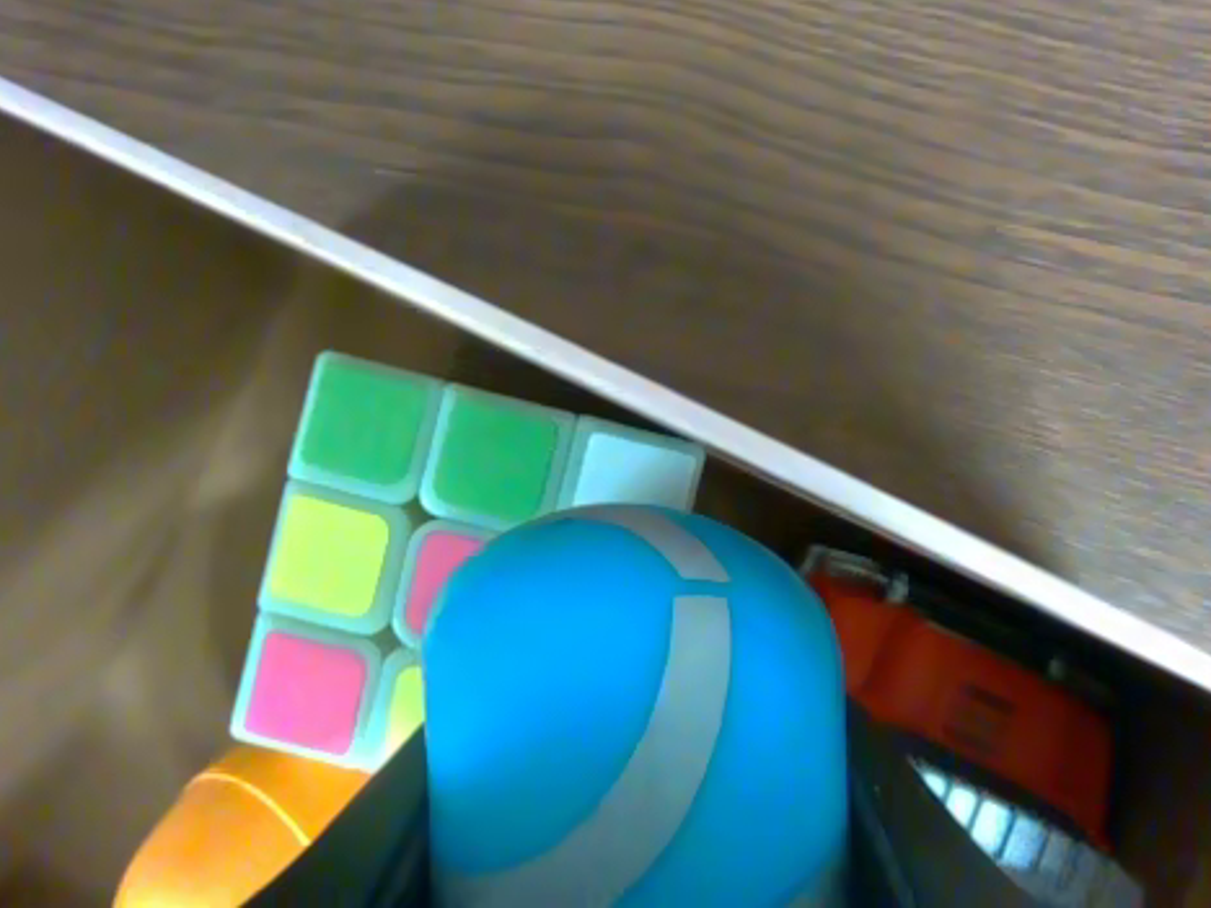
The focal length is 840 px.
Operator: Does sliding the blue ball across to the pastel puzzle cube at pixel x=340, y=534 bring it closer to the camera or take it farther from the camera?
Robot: farther
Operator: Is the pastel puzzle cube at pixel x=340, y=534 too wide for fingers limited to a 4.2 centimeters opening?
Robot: nope
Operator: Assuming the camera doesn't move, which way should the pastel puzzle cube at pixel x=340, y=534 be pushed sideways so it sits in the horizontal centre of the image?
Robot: right
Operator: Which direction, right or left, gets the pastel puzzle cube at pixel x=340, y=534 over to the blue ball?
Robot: right
